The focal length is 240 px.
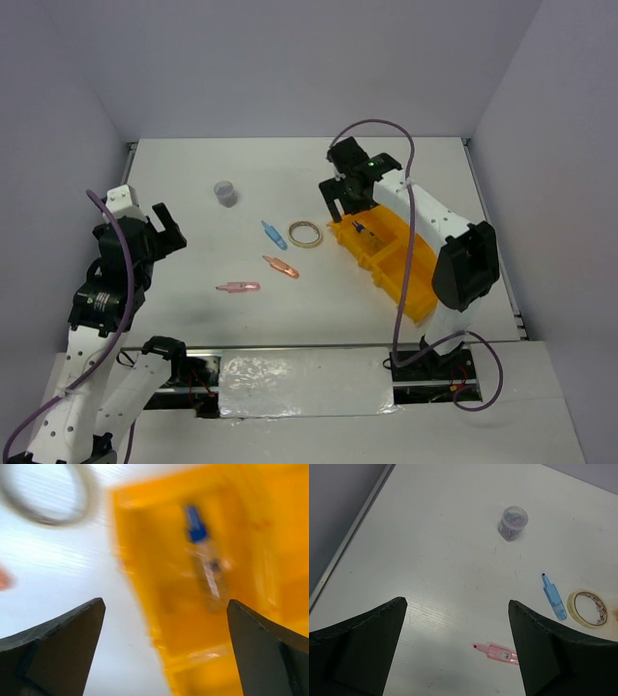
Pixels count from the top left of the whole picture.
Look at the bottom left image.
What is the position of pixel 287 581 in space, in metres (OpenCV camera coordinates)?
(0.168, 0.002, 0.285)

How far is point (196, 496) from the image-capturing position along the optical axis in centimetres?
23.6

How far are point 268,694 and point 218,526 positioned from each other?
194 millimetres

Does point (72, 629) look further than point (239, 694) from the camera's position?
No

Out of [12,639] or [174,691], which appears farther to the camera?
[174,691]

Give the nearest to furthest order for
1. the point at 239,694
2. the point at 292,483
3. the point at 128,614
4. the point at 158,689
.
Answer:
the point at 292,483, the point at 128,614, the point at 239,694, the point at 158,689

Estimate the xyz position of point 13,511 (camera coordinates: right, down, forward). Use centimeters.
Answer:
(-14.1, -6.9, 24.6)

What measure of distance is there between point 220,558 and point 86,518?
0.485ft

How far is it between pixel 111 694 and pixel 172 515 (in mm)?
290

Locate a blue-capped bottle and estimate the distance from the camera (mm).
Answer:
(206, 566), 251 mm

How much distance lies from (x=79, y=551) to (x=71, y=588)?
4.9cm

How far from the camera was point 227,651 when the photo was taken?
241 mm

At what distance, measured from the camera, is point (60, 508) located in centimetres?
24.7

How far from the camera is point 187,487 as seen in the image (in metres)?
0.198

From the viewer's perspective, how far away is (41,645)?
8.5cm

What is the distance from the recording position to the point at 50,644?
9.0 centimetres

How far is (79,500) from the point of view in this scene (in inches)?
9.59

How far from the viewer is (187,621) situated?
0.919 ft
